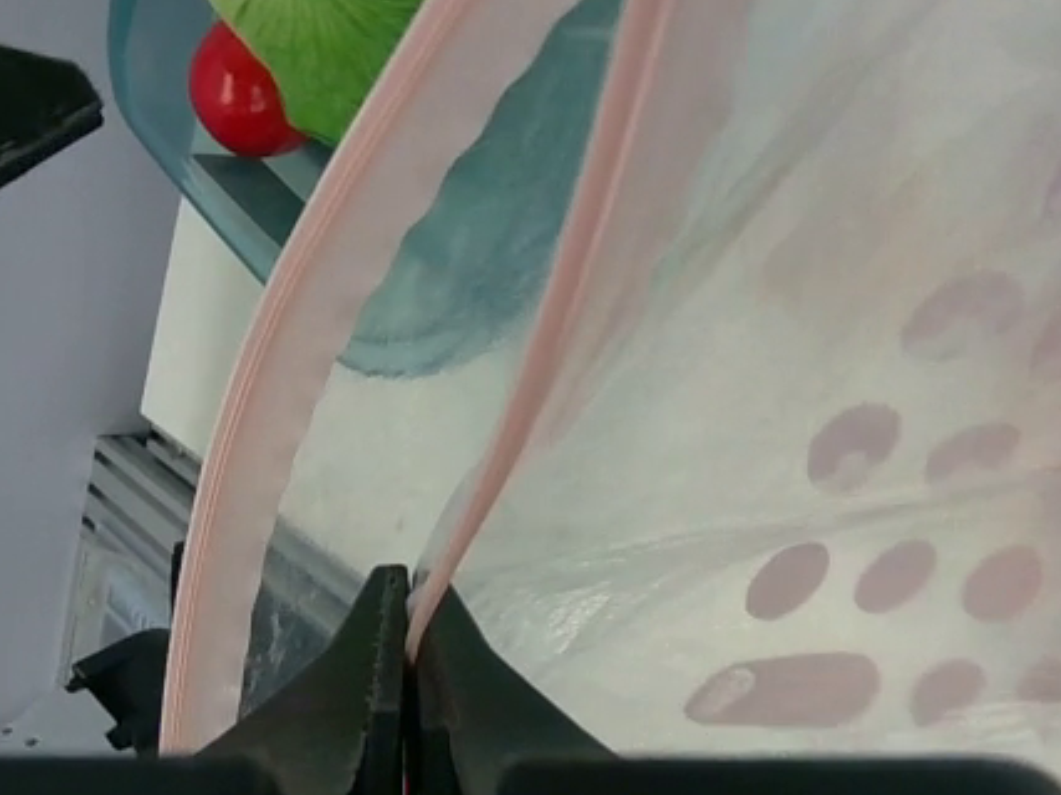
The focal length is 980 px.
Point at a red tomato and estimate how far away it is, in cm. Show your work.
Pixel: (237, 100)
Edges: (204, 38), (265, 155)
Span in pixels = √((265 - 204)² + (155 - 38)²) = 132 px
Actual span ≈ 6.8 cm
Distance = focal length · actual span / span in pixels = 980 · 6.8 / 132 = 50.5 cm
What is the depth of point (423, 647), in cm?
11.1
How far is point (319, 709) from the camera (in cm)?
9.1
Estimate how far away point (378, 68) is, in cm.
42.9
